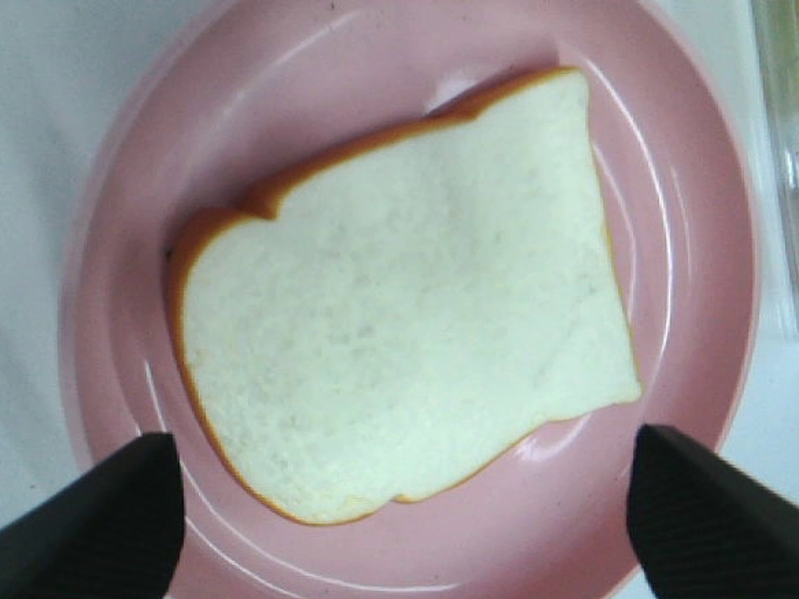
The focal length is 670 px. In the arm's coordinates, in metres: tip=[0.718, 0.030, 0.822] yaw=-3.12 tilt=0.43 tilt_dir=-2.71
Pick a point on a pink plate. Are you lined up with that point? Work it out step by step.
Pink plate: pixel (481, 569)
Where the gripper would land: (305, 374)
Gap right in the image ~ 0.067 m
Gap up in the image ~ -0.082 m
Image right, in the arm's axes = (cos(yaw), sin(yaw)) = (cos(-3.12), sin(-3.12)) = (-1.000, -0.022)
Image up, in the arm's axes = (-sin(yaw), cos(yaw)) = (0.022, -1.000)
Move = gap right * image right + gap up * image up = 0.067 * (-1.000, -0.022) + (-0.082) * (0.022, -1.000) = (-0.069, 0.081) m
Goal = tip + move = (0.718, 0.030) + (-0.069, 0.081) = (0.649, 0.111) m
Length of the move = sqrt((-0.069)**2 + 0.081**2) = 0.106 m
Lined up (within 0.02 m)? 0.106 >= 0.02, so no
